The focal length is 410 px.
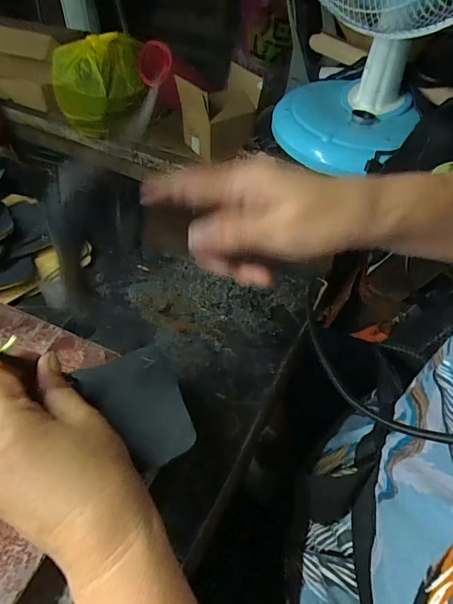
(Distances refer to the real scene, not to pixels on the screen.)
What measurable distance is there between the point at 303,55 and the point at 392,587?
5.585 feet

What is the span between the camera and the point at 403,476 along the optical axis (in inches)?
10.03

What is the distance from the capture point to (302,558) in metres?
0.350

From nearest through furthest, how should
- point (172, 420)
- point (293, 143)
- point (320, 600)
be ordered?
point (172, 420), point (320, 600), point (293, 143)

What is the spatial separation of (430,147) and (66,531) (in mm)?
691

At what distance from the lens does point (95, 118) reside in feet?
3.355

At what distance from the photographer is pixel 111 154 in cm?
117.3

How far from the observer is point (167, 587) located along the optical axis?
0.617 feet

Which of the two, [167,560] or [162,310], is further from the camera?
[162,310]

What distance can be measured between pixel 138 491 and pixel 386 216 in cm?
20.4

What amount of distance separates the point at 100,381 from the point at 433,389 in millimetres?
221

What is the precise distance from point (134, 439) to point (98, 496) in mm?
62

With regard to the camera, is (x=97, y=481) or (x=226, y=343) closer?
(x=97, y=481)

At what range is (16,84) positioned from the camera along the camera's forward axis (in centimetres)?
116.9

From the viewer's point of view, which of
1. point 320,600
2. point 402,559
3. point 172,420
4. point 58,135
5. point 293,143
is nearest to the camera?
point 402,559

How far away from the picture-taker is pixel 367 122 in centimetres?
68.6

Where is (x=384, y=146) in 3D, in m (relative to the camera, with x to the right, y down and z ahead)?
(0.247, -0.243, 0.643)

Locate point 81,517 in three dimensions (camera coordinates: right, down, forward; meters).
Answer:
(-0.067, 0.100, 0.190)

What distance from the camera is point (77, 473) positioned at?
0.639ft

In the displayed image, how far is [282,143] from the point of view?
2.282 ft

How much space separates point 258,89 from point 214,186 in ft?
2.790

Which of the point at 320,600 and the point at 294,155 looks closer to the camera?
the point at 320,600

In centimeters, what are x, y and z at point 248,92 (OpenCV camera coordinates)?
(5.3, -50.8, 99.6)
